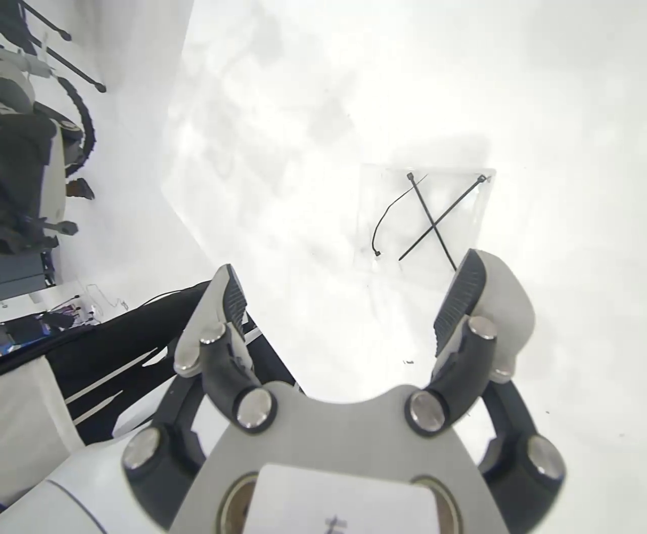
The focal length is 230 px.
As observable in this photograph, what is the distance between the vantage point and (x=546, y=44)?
14.1cm

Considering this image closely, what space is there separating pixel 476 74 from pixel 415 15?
0.212 ft

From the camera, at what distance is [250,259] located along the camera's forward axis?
0.334m

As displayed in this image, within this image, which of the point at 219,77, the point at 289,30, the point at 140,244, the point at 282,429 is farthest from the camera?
the point at 140,244

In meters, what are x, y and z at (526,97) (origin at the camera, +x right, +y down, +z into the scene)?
(0.124, -0.102, 0.152)

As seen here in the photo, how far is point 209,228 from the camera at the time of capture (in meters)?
0.359

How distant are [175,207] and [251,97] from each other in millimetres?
250

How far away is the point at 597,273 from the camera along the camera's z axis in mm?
158

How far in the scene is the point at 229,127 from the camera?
0.282 meters

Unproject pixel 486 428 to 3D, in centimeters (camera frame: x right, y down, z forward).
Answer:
(14.6, 18.2, 22.9)

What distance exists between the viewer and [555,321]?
17.7 cm

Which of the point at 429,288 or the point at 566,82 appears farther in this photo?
the point at 429,288

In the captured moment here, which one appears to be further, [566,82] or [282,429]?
[566,82]

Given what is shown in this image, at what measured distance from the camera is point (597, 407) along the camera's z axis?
0.179 m

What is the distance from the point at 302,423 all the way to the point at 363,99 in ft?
0.754

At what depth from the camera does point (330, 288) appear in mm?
276

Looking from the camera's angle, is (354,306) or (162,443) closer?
(162,443)

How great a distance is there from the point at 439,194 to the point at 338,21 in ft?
0.561

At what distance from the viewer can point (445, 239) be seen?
0.199 m

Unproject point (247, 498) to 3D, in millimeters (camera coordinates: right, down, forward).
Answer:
(-21, 55, 49)

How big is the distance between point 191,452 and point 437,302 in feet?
0.671

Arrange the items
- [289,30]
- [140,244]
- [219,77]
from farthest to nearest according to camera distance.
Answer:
[140,244]
[219,77]
[289,30]
